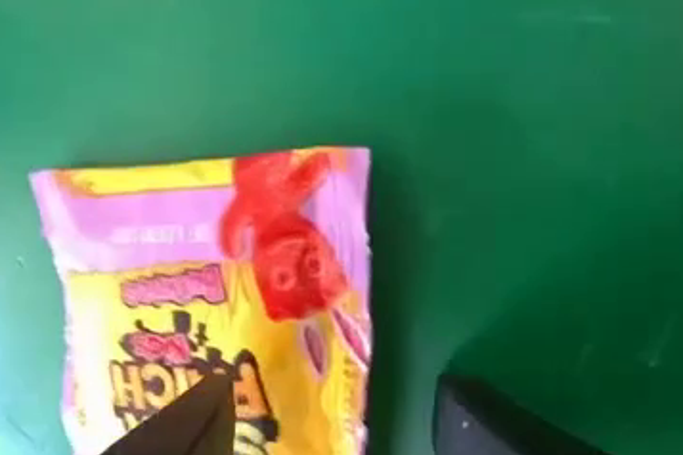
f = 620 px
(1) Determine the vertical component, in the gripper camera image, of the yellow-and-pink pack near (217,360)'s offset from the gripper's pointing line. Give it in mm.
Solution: up by 7
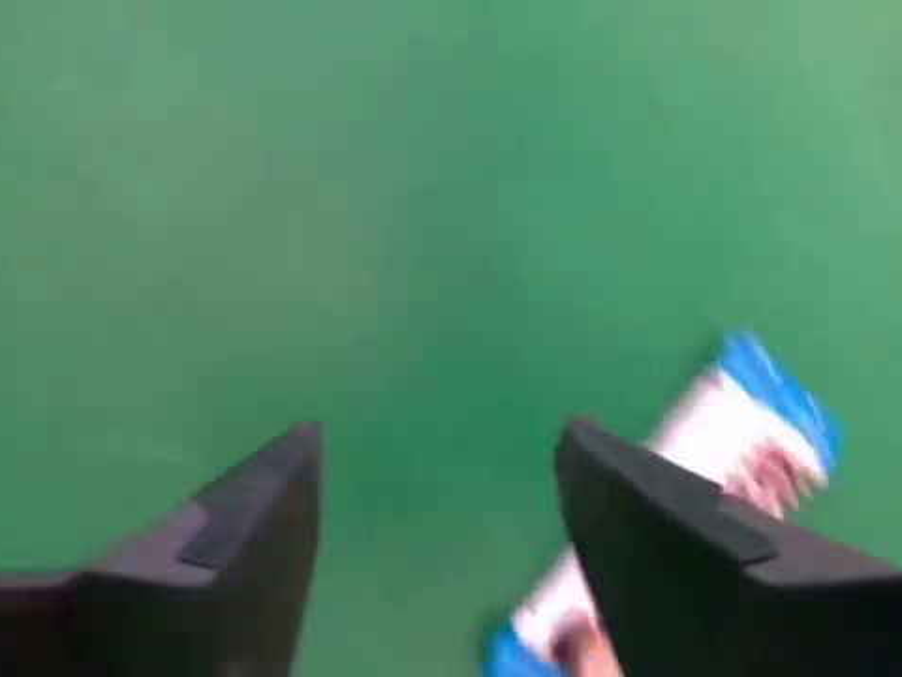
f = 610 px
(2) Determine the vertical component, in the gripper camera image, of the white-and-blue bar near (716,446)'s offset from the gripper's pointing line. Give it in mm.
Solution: down by 13
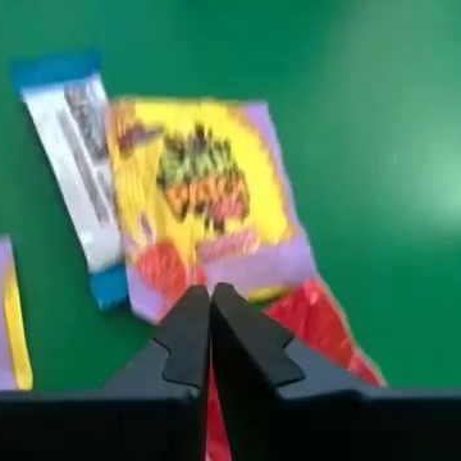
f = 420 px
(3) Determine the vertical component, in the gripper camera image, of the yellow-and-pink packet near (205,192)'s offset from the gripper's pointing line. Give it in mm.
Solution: up by 16
